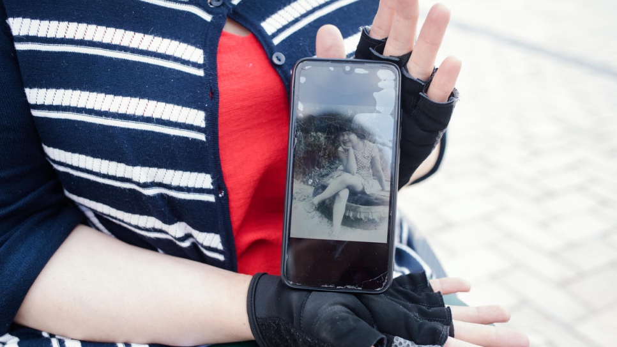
Roughly how far is the smartphone seen at column 342, row 175 from the black phone frame seen at column 391, row 197 in the actual scene (inches)?
=> 1.4 inches
I want to know how far the surface at column 126, row 208 is from the black fingerless glove seen at column 412, row 110. (Unit: inches)
=> 8.4 inches
Could you estimate how far the black fingerless glove seen at column 412, row 110 is from the camera (inches)?
=> 18.8 inches
How much distance separates the camera from the surface at column 126, row 208 (inches)?
=> 19.2 inches
What's the range from the camera to the black phone frame (inches)?
=> 18.3 inches
Give me the range from the camera to the smartphone. (Unit: inches)
=> 18.3 inches
How far is the surface at column 436, row 87 from me, looking through this camera (inches)?
=> 18.1 inches
